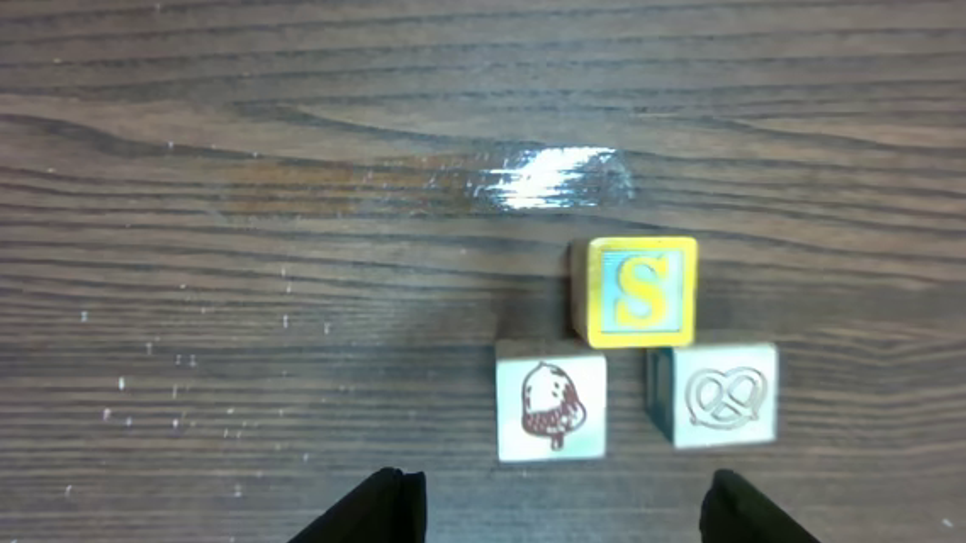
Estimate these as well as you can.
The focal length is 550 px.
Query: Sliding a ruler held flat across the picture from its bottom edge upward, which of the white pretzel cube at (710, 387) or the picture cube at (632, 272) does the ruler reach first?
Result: the white pretzel cube
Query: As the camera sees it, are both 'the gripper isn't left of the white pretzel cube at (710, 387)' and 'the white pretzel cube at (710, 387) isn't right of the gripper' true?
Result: no
